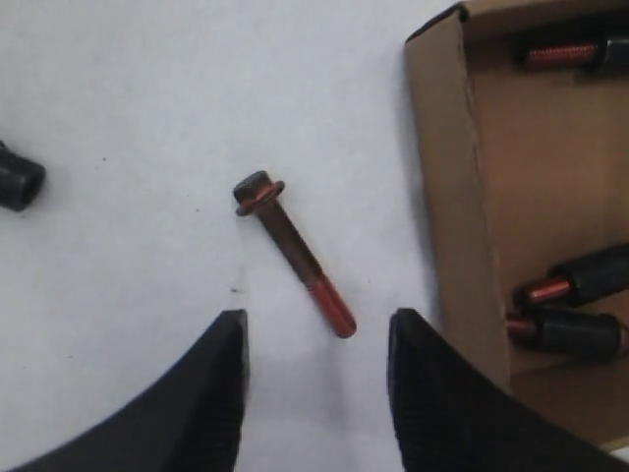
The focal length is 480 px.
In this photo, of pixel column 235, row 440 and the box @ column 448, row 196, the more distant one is the box @ column 448, row 196.
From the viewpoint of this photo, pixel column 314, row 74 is 18.6 cm away.
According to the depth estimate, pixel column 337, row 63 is 18.7 cm from the camera.
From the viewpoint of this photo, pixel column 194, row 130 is 18.2 cm away.
